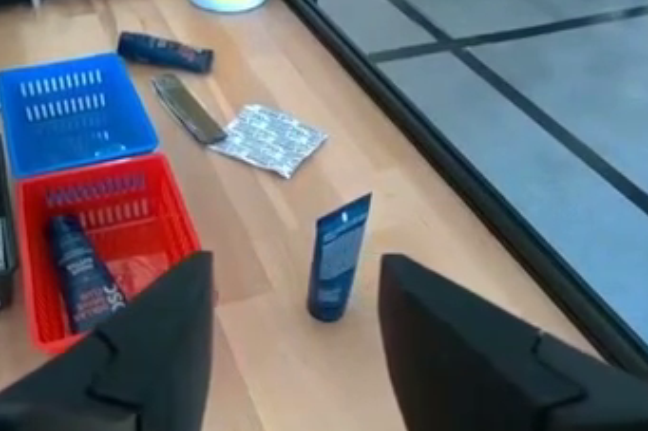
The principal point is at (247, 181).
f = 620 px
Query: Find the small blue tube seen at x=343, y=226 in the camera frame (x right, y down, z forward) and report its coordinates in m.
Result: (0.061, 0.032, 0.383)
